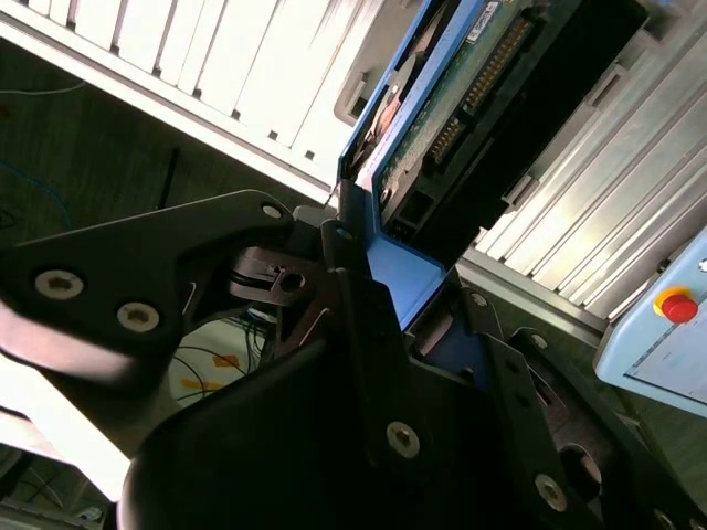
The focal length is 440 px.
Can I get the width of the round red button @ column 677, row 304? 3.5 cm
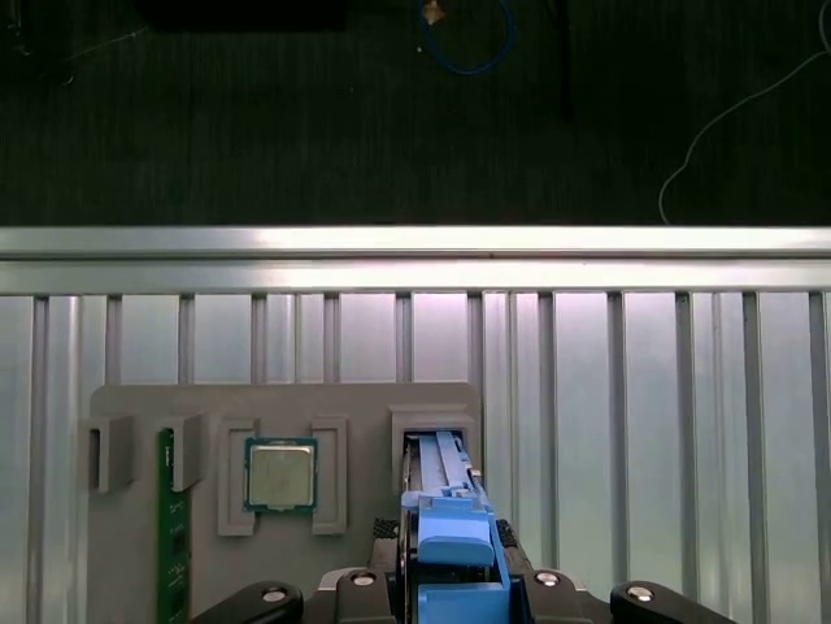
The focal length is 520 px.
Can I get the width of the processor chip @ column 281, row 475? 3.5 cm
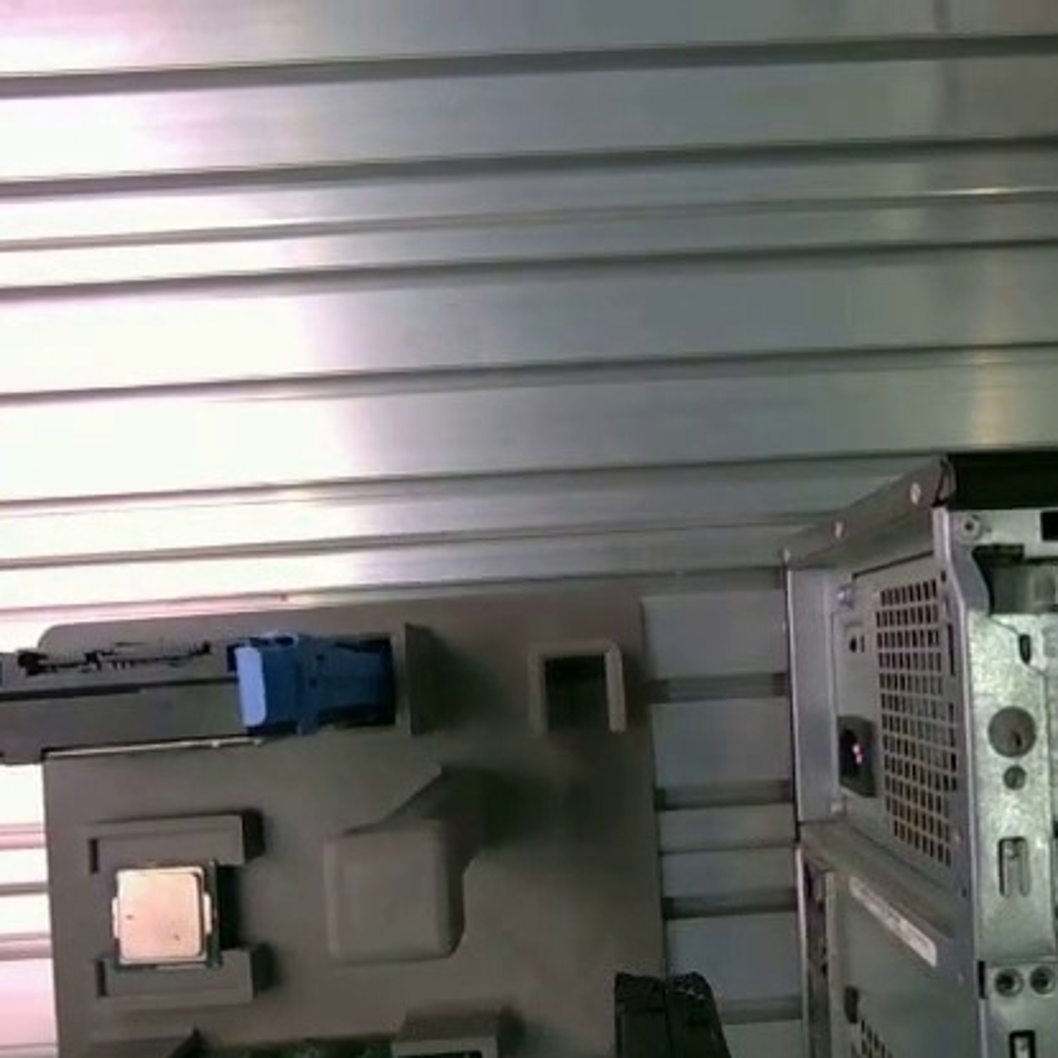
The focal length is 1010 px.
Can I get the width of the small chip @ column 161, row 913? 3.4 cm
